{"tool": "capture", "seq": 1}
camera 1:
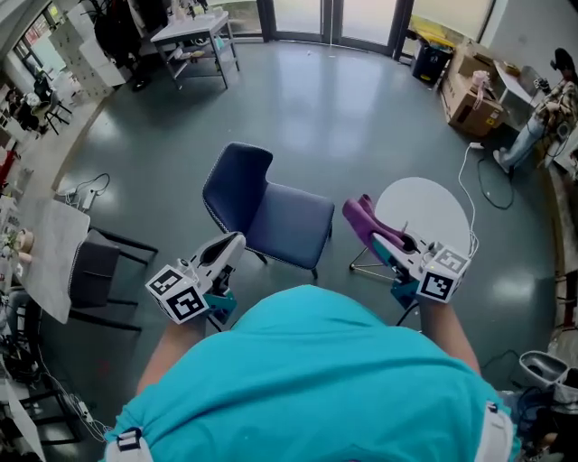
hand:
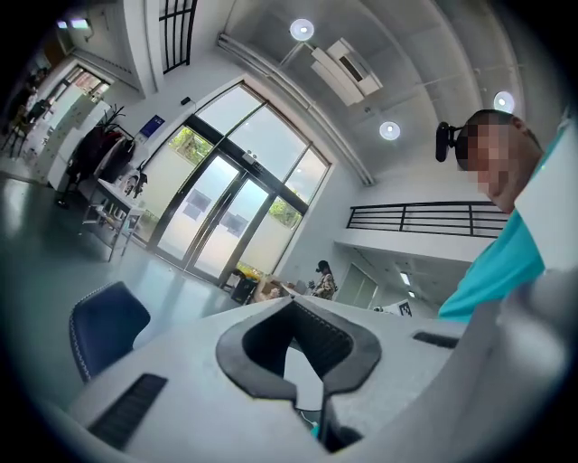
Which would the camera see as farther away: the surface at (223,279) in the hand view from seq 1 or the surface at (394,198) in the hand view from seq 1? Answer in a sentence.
The surface at (394,198) in the hand view from seq 1 is further.
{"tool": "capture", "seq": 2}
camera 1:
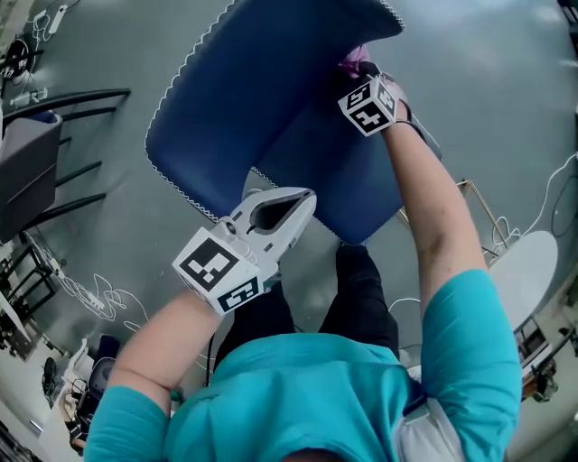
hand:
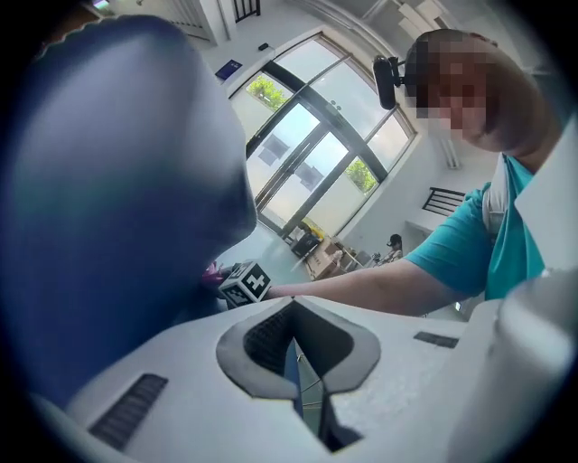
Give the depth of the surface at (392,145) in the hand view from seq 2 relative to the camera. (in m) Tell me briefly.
Maybe 2.62 m.
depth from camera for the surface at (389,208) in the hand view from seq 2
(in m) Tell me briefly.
Roughly 2.73 m.
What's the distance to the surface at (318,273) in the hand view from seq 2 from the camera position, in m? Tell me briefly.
Looks like 2.19 m.
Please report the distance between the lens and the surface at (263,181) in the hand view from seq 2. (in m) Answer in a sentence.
I'd say 2.56 m.
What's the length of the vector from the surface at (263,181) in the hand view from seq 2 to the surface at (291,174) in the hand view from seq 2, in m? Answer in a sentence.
I'd say 0.57 m.
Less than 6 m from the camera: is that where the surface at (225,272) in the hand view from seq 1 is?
Yes
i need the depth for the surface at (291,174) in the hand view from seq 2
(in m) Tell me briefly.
2.57 m from the camera.
